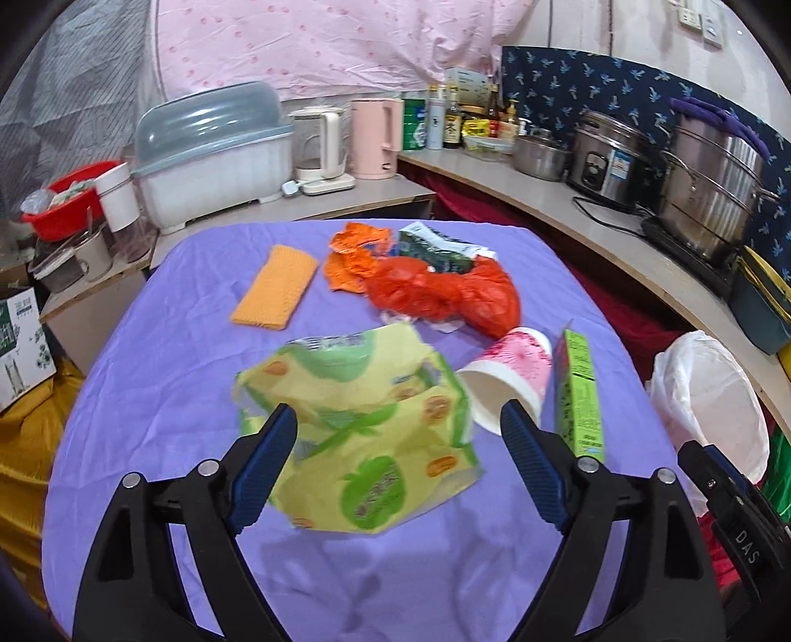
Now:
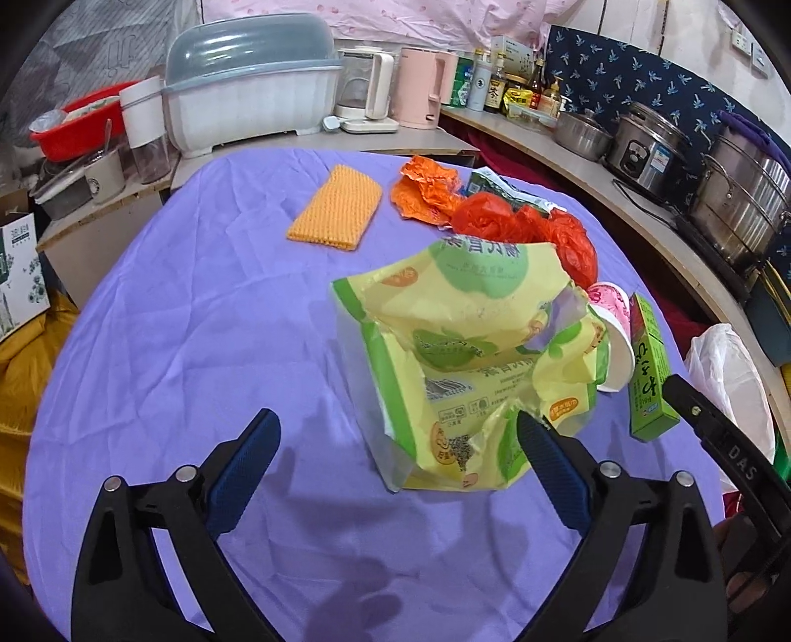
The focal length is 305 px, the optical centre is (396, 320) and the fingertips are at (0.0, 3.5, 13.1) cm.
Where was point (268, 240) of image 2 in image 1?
[217, 324]
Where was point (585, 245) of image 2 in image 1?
[496, 294]
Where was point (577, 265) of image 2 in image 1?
[488, 316]
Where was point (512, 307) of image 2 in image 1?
[363, 387]
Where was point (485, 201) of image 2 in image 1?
[390, 269]
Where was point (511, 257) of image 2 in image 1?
[355, 346]
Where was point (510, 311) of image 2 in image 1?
[362, 390]
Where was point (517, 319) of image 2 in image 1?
[372, 395]
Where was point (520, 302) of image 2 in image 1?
[371, 382]
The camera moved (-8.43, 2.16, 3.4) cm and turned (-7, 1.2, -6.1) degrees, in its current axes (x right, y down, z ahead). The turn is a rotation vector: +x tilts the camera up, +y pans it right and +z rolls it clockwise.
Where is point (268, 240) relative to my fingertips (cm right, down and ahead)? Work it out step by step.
In image 1: (217, 324)
Lens distortion: too large to triangulate
Estimated depth ≈ 25.9 cm
Right of the camera ≈ -12.0 cm
Down from the camera ≈ -7.5 cm
Offset = (right, down, depth) - fingertips = (-12.0, -7.5, 25.9) - (0.0, 3.5, 13.1) = (-12.0, -11.0, 12.8) cm
Between the fingers? no
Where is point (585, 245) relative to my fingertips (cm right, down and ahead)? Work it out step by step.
In image 1: (496, 294)
Lens distortion: too large to triangulate
Estimated depth ≈ 24.0 cm
Right of the camera ≈ 17.6 cm
Down from the camera ≈ -7.0 cm
Offset = (right, down, depth) - fingertips = (17.6, -7.0, 24.0) - (0.0, 3.5, 13.1) = (17.6, -10.5, 10.9) cm
Between the fingers? no
